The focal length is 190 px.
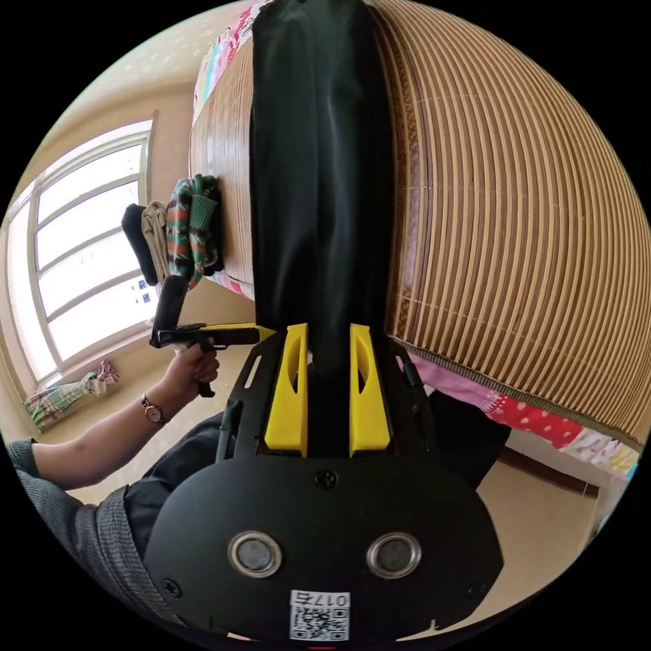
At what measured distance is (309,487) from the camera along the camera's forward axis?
0.133 feet

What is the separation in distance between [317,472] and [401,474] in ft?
0.080

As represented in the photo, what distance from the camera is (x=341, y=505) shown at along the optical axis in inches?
1.43

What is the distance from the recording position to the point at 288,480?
4.2 cm

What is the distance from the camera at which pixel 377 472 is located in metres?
0.044

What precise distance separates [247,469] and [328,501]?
2.5cm

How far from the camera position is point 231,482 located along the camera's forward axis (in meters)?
0.039

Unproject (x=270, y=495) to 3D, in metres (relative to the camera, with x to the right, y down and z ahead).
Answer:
(-0.015, 0.045, 0.038)

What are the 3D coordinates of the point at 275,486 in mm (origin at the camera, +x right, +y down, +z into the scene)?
(-14, 44, 40)

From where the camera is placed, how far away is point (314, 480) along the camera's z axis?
0.140 ft

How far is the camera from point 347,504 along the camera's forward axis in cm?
3.6

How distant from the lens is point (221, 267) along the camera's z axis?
0.583 metres
